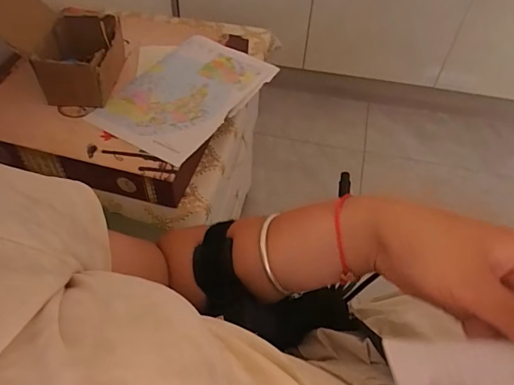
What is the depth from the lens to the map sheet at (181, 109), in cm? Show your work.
Edge pixels: (85, 119), (277, 67)
Physical size across the line of sight ≈ 27.8 cm
Size in the image = √((277 − 85)² + (119 − 67)²) = 199 px
Focal length ≈ 420 px
Depth = focal length × physical size ÷ size in the image = 420 × 27.8 ÷ 199 = 58.7 cm
